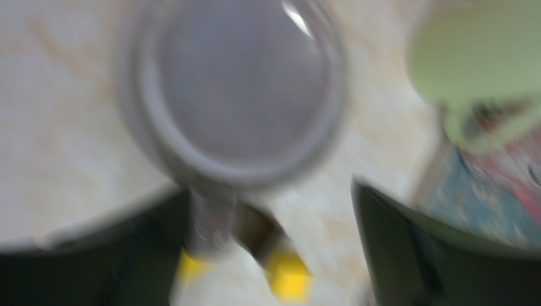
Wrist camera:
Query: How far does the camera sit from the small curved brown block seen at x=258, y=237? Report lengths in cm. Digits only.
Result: 20.0
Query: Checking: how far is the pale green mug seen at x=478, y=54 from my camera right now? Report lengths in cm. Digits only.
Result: 18.6
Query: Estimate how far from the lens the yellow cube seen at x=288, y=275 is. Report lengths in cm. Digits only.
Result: 21.7
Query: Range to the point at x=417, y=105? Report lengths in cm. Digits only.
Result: 25.2
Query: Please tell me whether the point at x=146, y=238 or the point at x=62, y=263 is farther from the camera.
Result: point at x=146, y=238
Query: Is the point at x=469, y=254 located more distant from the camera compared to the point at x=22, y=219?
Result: no
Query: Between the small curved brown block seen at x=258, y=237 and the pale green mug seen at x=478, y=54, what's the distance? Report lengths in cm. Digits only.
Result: 19.9
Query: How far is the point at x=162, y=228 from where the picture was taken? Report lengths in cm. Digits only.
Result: 10.3
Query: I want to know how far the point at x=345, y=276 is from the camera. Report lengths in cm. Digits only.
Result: 26.4
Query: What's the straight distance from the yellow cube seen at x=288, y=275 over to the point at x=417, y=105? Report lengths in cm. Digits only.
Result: 18.8
